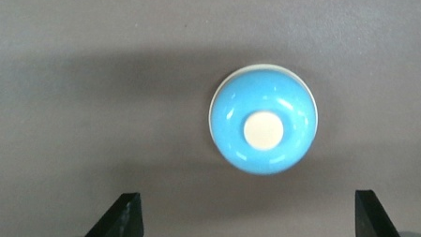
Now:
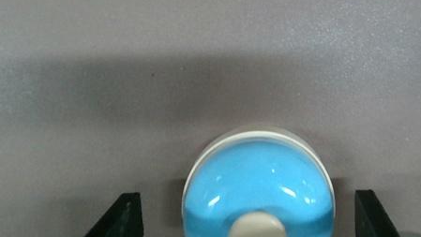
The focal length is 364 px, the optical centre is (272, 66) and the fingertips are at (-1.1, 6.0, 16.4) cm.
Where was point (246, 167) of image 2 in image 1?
[255, 84]
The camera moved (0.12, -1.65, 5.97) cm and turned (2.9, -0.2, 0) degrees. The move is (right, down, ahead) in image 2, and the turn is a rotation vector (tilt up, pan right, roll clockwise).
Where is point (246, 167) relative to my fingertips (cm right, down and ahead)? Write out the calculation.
In image 1: (255, 84)
Lens distortion: small
With the camera's turn undone = (255, 84) rotated by (-2.9, 0.2, 0) degrees = (256, 103)
Shift in y = 103 − 167 = -64 px
Pixels from centre = 103 − 66 = 37 px
Depth = (focal length × move down − pixels from centre × move ahead) ÷ shift = (364 × (-1.65) − 37 × 5.97) ÷ (-64) = (-600.6 − 220.89) ÷ (-64) = -821.49 ÷ (-64) = 12.8 cm
Right of the camera = (x − centre x) × depth ÷ focal length = (246 − 272) × 12.8 ÷ 364 = -0.9 cm
Down from the camera = (y − centre y) × depth ÷ focal length = (167 − 66) × 12.8 ÷ 364 = 3.6 cm
Offset = (right, down, depth) − fingertips = (-0.9, 3.6, 12.8) − (-1.1, 6.0, 16.4) = (0.2, -2.4, -3.6) cm
Would the fingertips close on that exact spot? no
